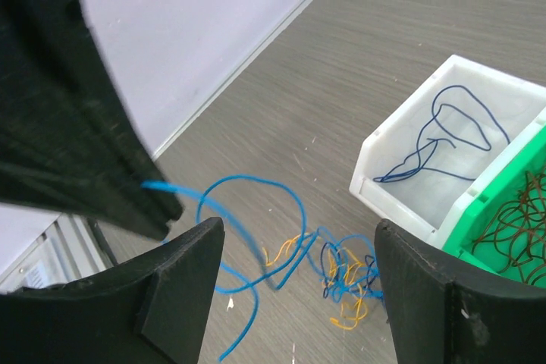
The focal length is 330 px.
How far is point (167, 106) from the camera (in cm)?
65.7
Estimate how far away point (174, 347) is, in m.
0.09
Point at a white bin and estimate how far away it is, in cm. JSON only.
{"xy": [424, 201], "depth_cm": 36.8}
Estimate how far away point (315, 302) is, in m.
0.36
